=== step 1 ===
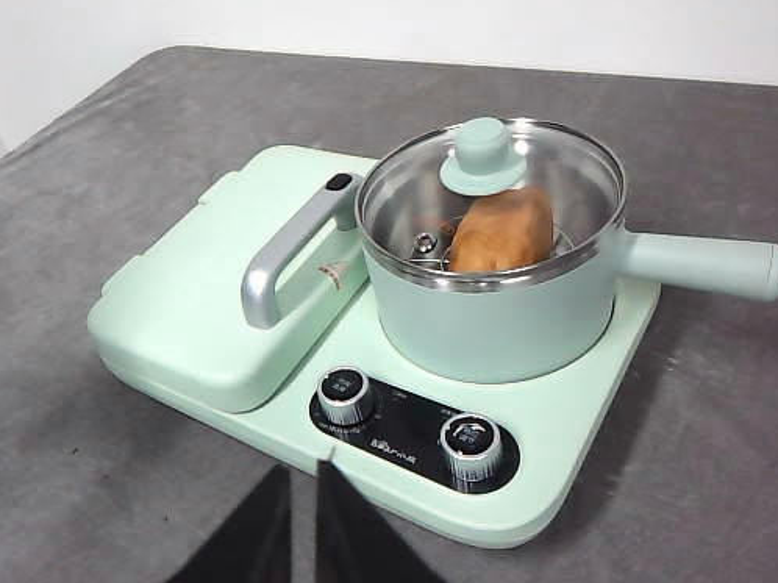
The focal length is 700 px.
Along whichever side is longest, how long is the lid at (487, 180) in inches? 6.0
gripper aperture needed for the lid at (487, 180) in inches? 3.9
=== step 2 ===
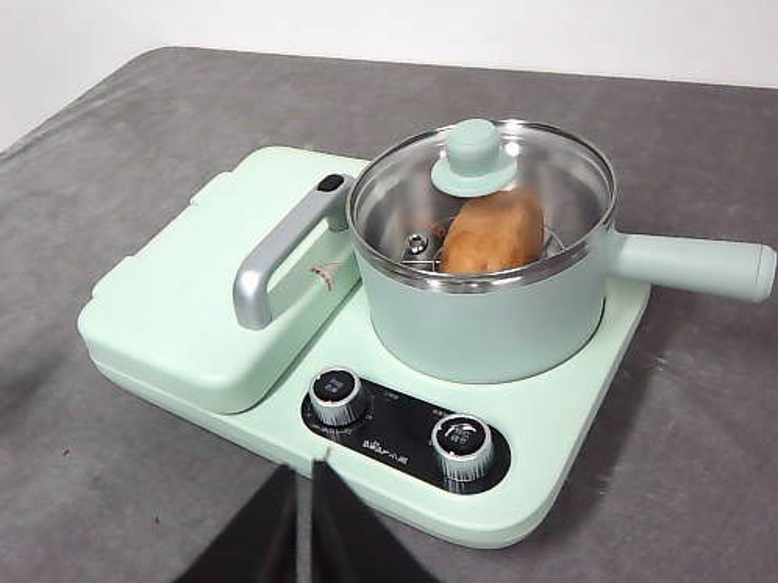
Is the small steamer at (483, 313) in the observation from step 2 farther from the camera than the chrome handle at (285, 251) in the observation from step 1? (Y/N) N
